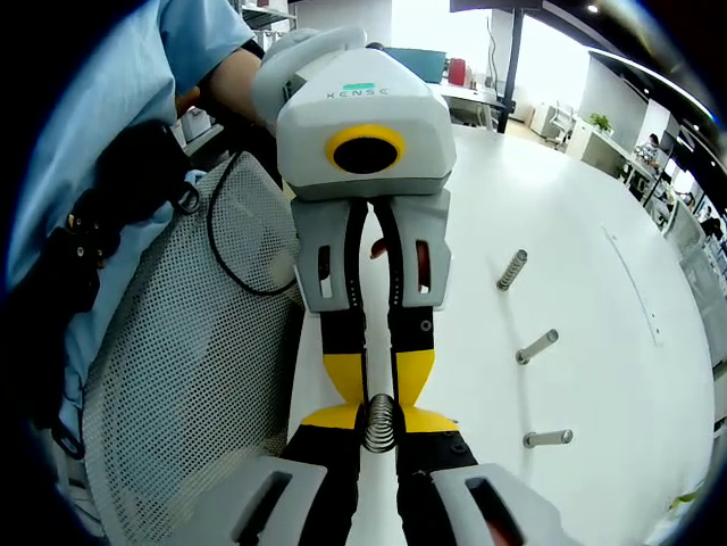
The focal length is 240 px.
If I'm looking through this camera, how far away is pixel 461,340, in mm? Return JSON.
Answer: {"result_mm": 225}
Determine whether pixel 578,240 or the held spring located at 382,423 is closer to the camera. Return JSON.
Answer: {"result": "held spring located at 382,423"}
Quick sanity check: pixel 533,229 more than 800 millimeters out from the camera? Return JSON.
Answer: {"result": false}
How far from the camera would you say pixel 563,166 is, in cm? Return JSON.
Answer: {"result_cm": 50.5}
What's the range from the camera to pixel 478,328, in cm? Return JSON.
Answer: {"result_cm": 23.2}
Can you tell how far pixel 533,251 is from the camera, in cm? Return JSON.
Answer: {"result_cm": 29.2}
